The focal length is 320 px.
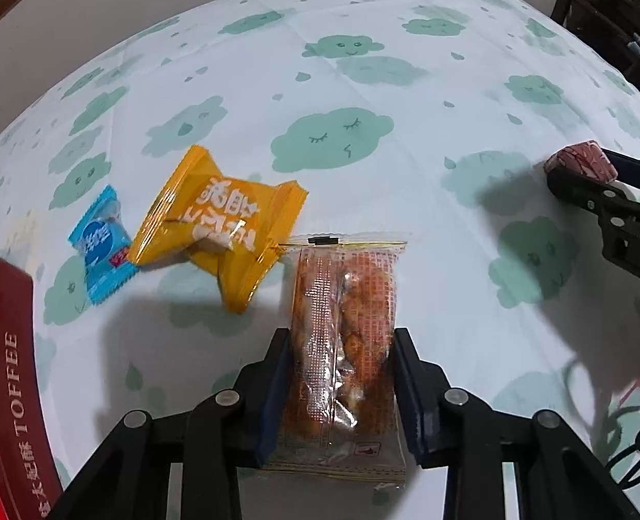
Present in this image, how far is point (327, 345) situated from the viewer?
0.110 m

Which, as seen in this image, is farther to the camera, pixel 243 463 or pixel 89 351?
pixel 89 351

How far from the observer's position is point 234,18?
0.890 feet

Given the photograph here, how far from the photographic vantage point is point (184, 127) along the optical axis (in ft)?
0.633

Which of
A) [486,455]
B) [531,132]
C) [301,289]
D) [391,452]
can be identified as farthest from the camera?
[531,132]

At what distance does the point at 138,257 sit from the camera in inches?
5.29

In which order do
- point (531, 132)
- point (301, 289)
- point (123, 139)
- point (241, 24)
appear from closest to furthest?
point (301, 289) < point (531, 132) < point (123, 139) < point (241, 24)

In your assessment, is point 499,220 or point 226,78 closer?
point 499,220

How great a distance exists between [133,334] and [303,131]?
0.484ft

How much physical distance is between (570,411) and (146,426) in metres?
0.169

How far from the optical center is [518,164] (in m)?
0.160

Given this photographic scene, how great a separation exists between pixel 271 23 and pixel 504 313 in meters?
0.324

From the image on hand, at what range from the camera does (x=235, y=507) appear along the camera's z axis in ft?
0.157

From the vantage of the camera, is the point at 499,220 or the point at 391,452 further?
the point at 499,220

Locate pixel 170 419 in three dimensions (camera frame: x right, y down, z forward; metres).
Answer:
(-0.042, 0.044, 0.073)

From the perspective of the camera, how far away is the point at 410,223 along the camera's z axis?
5.86 inches

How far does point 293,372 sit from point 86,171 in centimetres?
21.8

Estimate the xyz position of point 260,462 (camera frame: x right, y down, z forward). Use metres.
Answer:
(-0.015, 0.049, 0.065)

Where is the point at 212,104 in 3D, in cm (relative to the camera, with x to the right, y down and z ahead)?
(-7.9, -11.2, 20.1)

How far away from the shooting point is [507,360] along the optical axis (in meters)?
0.118

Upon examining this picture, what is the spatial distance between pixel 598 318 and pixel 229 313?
189 mm

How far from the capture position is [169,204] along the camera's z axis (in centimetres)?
14.0

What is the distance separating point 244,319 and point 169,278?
4.7 centimetres
